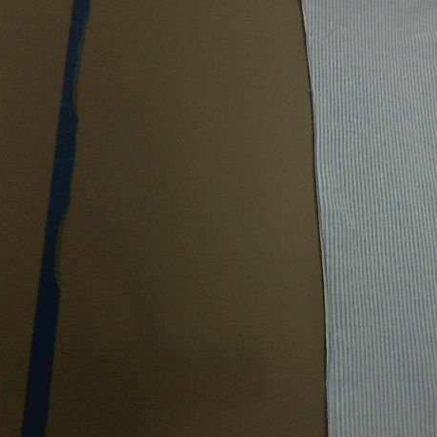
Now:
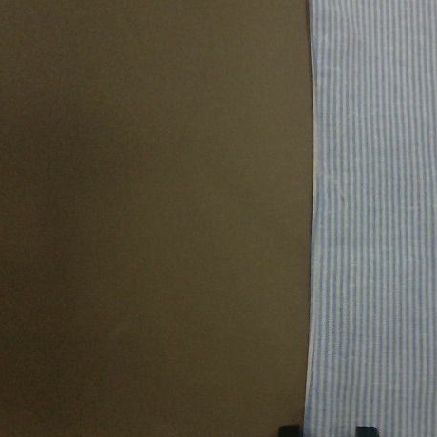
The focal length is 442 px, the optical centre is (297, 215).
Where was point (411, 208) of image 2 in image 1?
[394, 353]
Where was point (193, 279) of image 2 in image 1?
[243, 417]
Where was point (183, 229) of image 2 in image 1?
[235, 378]
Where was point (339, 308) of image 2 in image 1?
[348, 431]
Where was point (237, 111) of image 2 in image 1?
[270, 284]
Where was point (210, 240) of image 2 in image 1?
[255, 385]
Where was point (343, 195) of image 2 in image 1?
[347, 345]
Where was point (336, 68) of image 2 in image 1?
[338, 250]
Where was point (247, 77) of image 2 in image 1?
[276, 257]
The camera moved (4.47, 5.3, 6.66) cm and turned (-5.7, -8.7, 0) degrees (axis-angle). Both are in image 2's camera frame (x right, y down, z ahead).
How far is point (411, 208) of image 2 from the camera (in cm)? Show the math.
Match in image 1: (394, 353)
Lens distortion: small
Without the rotation = (394, 353) rotated by (5.7, 8.7, 0) degrees = (464, 311)
Disparity in y = 311 − 208 = 103 px
Pixels from centre = 311 − 215 = 96 px
Depth = (focal length × move down − pixels from centre × move ahead) ÷ disparity = (442 × 5.3 − 96 × 6.66) ÷ 103 = (2342.6 − 639.36) ÷ 103 = 1703.24 ÷ 103 = 16.5 cm
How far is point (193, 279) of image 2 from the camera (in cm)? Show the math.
Match in image 1: (243, 417)
Lens distortion: small
Without the rotation = (243, 417) rotated by (5.7, 8.7, 0) degrees = (311, 365)
Disparity in x = 311 − 193 = 118 px
Pixels from centre = 311 − 297 = 14 px
Depth = (focal length × move right − pixels from centre × move ahead) ÷ disparity = (442 × 4.47 − 14 × 6.66) ÷ 118 = (1975.74 − 93.24) ÷ 118 = 1882.5 ÷ 118 = 16.0 cm
